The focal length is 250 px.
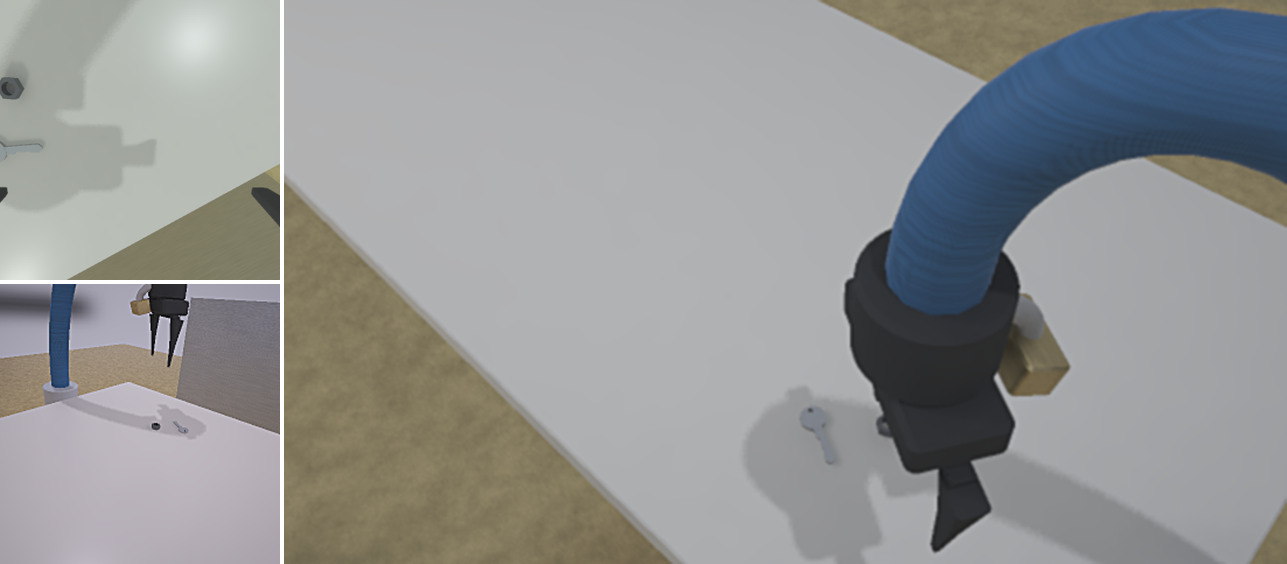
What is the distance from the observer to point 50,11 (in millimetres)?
186

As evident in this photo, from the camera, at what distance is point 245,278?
521mm

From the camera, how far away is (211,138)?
22.0 cm

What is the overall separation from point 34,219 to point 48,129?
3.50 inches

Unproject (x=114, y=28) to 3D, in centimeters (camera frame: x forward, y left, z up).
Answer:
(19.2, 2.0, 8.4)

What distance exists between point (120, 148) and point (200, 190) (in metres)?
0.083

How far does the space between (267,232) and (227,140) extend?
18.51 inches

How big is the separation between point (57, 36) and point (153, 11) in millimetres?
75

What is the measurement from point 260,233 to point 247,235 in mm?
31

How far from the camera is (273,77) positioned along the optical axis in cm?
20.8

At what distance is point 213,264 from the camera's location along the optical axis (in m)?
0.591

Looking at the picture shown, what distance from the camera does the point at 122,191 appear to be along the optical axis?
23.1 cm

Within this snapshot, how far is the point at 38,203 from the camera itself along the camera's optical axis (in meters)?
0.231

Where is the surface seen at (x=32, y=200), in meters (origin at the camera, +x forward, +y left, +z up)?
(0.230, 0.099, -0.056)

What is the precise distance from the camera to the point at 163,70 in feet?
0.663

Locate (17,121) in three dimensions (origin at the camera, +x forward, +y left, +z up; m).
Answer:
(0.208, 0.103, 0.016)

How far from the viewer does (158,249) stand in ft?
2.409
